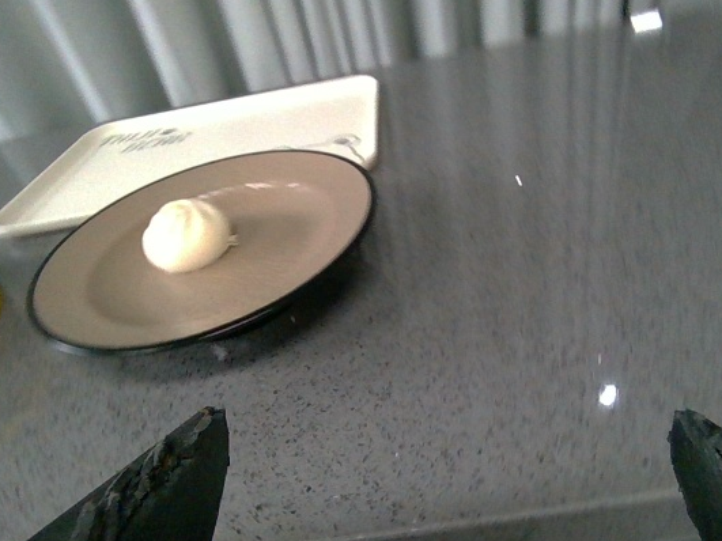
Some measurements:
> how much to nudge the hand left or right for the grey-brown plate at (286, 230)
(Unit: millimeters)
Left: 85 mm.
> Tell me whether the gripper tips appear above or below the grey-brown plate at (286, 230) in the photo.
Below.
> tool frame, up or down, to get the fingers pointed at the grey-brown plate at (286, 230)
Down.
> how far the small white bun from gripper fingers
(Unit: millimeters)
About 292 mm.
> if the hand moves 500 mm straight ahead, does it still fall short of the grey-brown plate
No.
